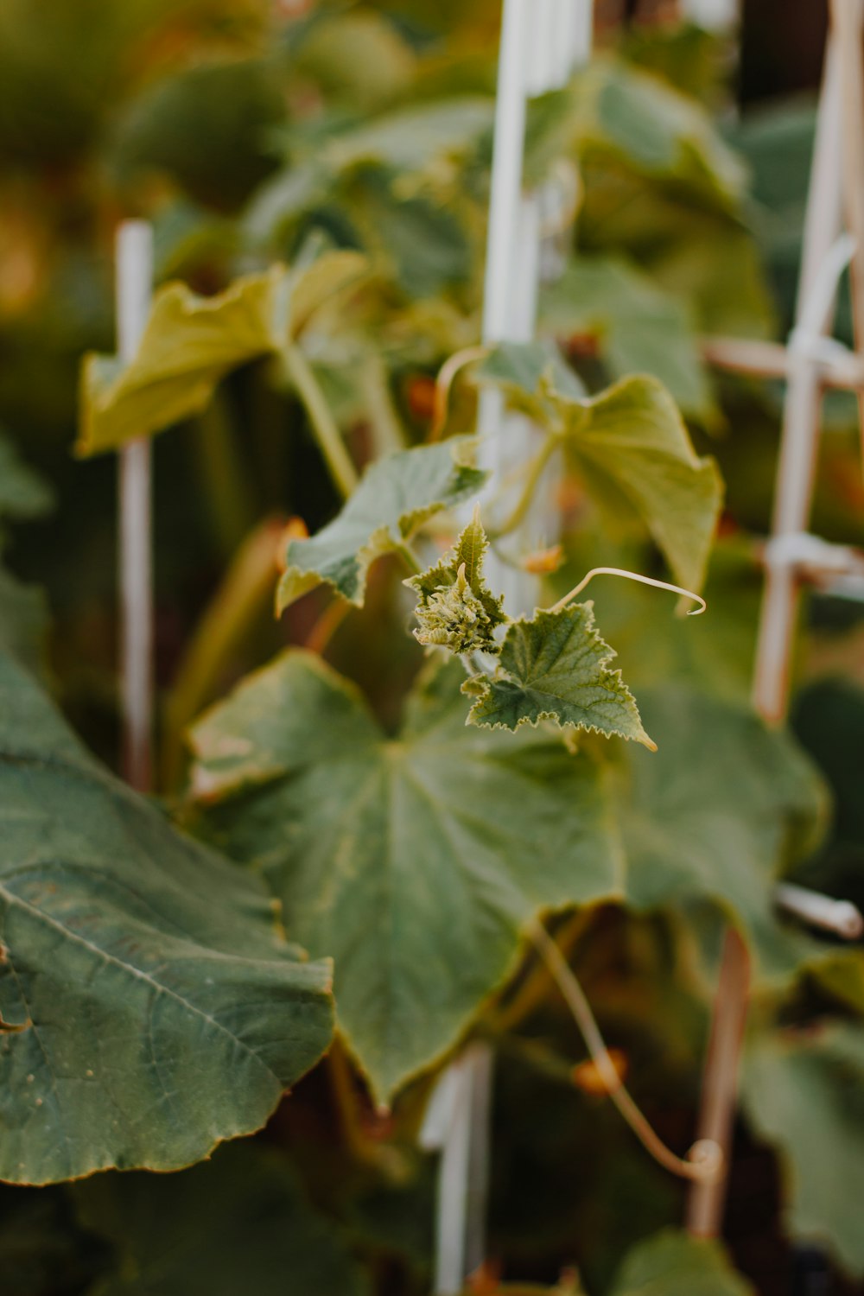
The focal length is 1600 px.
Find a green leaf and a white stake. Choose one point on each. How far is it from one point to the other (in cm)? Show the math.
Green leaf: pixel (398, 845), depth ≈ 50.0 cm
White stake: pixel (135, 516), depth ≈ 62.2 cm
Gap in the image plane ≈ 15.5 cm
Depth gap = 62.2 - 50.0 = 12.2 cm
Distance = √(gap in the image plane² + depth gap²) = √(15.5² + 12.2²) = 19.7 cm
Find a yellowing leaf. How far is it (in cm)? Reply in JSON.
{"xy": [201, 347], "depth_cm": 50.4}
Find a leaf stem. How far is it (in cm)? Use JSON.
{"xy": [609, 1072], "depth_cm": 54.7}
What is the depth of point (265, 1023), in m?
0.42
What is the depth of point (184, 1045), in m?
0.42
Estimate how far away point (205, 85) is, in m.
0.76
